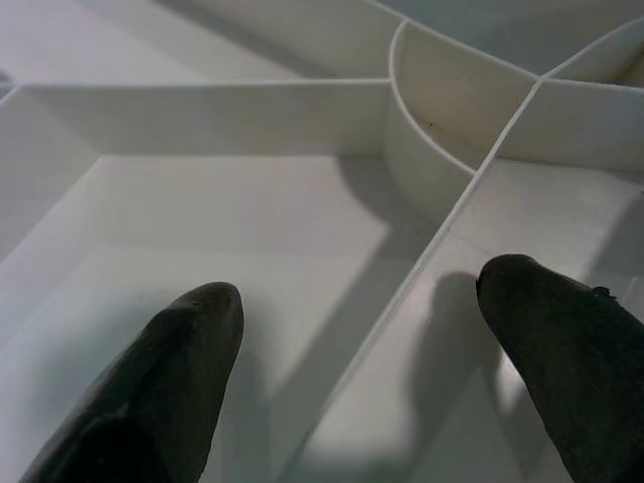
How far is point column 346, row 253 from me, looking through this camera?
Approx. 0.128 m.
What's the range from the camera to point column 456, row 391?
Approx. 0.102 m.
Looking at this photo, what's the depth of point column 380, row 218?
Approx. 0.130 m.
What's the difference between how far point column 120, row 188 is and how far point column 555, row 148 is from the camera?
Approx. 0.035 m.
